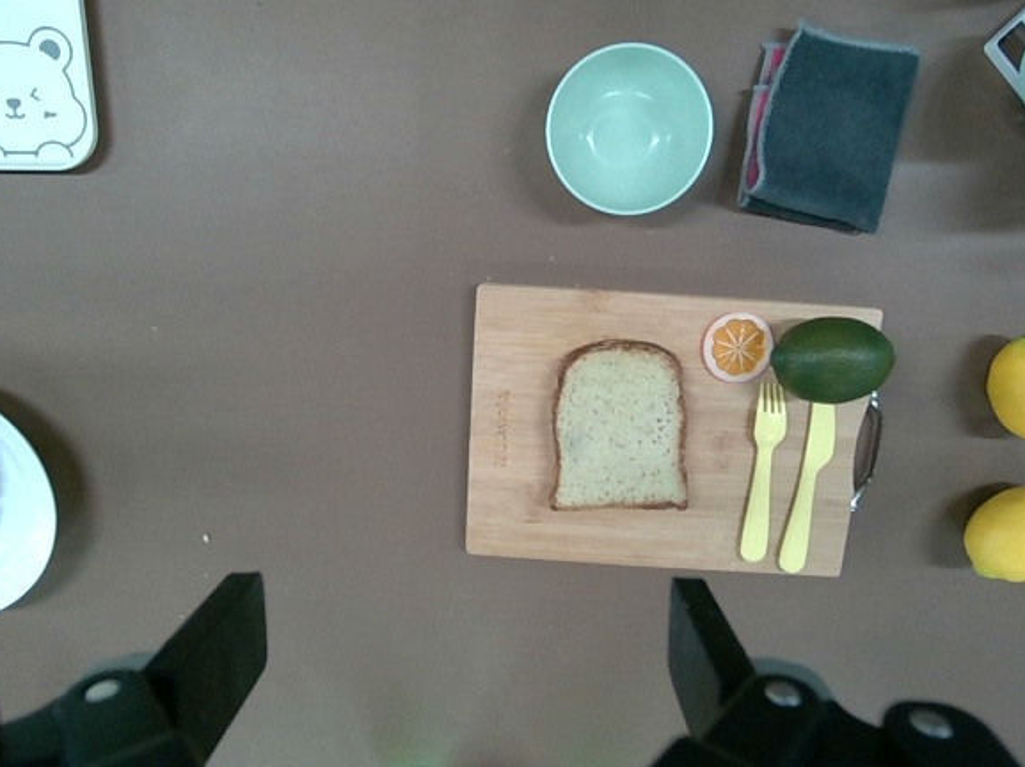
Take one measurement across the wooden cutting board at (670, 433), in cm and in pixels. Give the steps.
Physical size ≈ 23.7 cm
Edges: (662, 565), (679, 296)
Size in the image = √((679 − 662)² + (565 − 296)²) = 270 px
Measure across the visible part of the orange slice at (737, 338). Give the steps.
Physical size ≈ 5.7 cm
Edges: (737, 313), (737, 382)
Size in the image = 382 − 313 = 69 px
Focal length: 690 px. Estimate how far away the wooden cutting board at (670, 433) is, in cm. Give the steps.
Depth = focal length × physical size / size in the image = 690 × 23.7 / 270 = 60.6 cm
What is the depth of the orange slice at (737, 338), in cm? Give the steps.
Depth = focal length × physical size / size in the image = 690 × 5.7 / 69 = 57.0 cm
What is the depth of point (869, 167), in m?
0.525
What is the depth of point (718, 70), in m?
0.534
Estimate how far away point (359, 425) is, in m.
0.601
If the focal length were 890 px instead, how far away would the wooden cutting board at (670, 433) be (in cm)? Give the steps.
Depth = focal length × physical size / size in the image = 890 × 23.7 / 270 = 78.1 cm
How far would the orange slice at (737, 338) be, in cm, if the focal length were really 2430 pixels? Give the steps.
Depth = focal length × physical size / size in the image = 2430 × 5.7 / 69 = 200.7 cm
